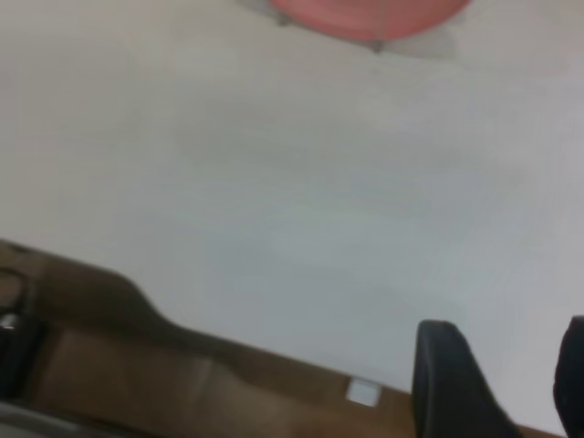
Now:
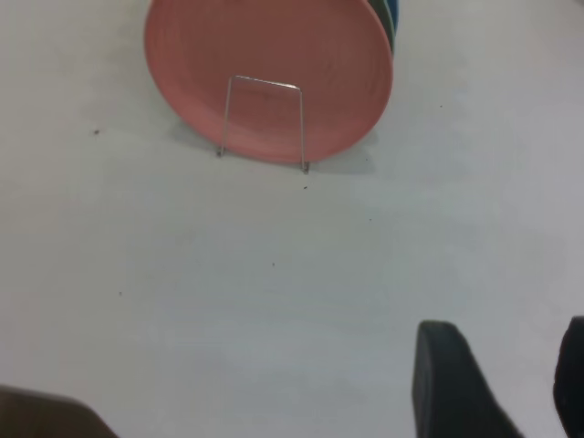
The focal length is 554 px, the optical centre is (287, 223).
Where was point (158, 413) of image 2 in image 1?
[203, 294]
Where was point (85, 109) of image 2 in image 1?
out of view
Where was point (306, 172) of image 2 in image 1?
[377, 50]
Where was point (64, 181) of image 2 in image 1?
[114, 40]
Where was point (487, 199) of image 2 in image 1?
[579, 101]
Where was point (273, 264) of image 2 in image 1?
[330, 154]
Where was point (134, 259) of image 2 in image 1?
[185, 135]
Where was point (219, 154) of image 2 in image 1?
[283, 23]
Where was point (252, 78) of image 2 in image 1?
out of view
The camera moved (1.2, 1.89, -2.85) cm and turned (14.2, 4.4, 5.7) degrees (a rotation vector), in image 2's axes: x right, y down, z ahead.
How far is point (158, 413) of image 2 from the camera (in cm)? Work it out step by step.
Match in image 1: (203, 294)
Lens distortion: small
With the camera's turn undone = (203, 294) rotated by (-14.2, -4.4, -5.7) degrees = (167, 455)
Disparity in y = 455 − 413 = 42 px
Pixels from centre = 455 − 223 = 232 px
Depth = (focal length × move down − pixels from centre × move ahead) / disparity = (554 × 1.89 − 232 × (-2.85)) / 42 = (1047.06 − (-661.2)) / 42 = 1708.26 / 42 = 40.7 cm
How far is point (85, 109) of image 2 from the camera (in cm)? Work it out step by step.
Match in image 1: out of view, so can't triangulate
Depth by eye ≈ 54.1 cm
